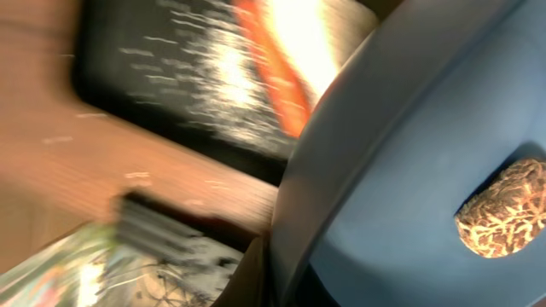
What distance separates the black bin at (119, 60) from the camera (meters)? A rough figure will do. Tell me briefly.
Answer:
The depth of the black bin at (119, 60) is 0.29 meters.
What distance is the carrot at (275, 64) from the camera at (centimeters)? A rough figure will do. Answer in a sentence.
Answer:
The estimated depth of the carrot at (275, 64) from the camera is 25 centimeters.
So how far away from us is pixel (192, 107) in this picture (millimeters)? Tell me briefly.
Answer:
The depth of pixel (192, 107) is 285 millimeters.
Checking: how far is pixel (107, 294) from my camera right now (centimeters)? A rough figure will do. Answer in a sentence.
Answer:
The estimated depth of pixel (107, 294) from the camera is 34 centimeters.
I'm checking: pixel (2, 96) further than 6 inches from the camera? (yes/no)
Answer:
yes
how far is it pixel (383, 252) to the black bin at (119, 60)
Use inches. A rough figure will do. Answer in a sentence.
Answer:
In the real scene, pixel (383, 252) and the black bin at (119, 60) are separated by 12 inches, point to point.
